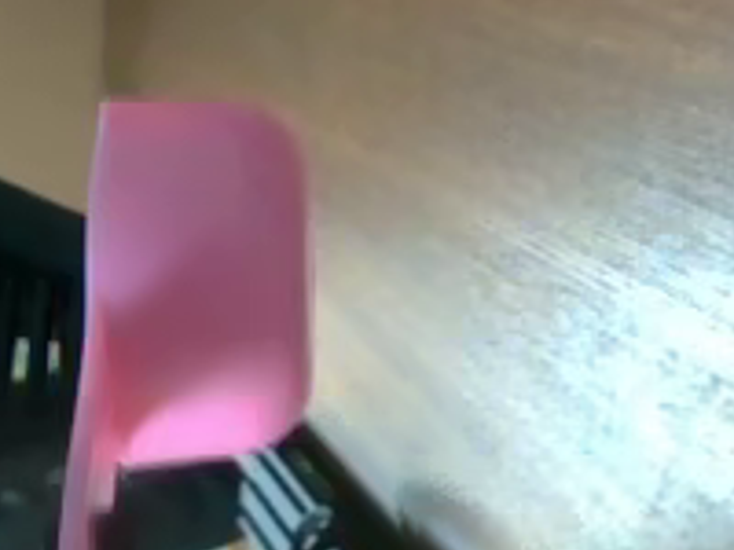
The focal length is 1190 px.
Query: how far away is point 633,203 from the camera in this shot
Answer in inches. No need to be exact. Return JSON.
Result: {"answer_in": 14}
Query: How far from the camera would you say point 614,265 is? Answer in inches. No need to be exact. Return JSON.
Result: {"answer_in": 14}
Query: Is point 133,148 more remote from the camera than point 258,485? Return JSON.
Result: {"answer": false}
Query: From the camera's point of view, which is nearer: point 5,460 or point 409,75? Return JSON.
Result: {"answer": "point 5,460"}
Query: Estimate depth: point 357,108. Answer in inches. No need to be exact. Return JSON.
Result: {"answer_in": 19}
